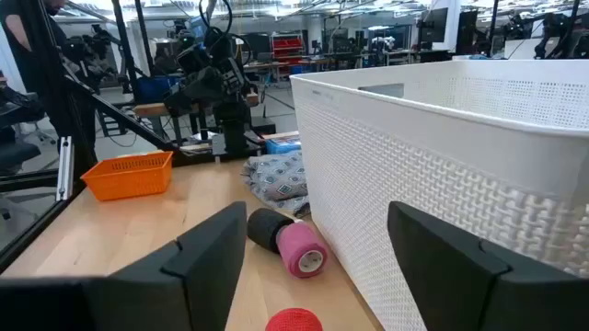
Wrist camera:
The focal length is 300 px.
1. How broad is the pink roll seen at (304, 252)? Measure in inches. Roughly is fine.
2 in
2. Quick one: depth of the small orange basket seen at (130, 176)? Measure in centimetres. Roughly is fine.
58 cm
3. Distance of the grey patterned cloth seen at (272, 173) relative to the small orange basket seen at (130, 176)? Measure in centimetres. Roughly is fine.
29 cm
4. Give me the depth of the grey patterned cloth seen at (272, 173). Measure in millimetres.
514 mm
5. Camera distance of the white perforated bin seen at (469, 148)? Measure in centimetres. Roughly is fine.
13 cm
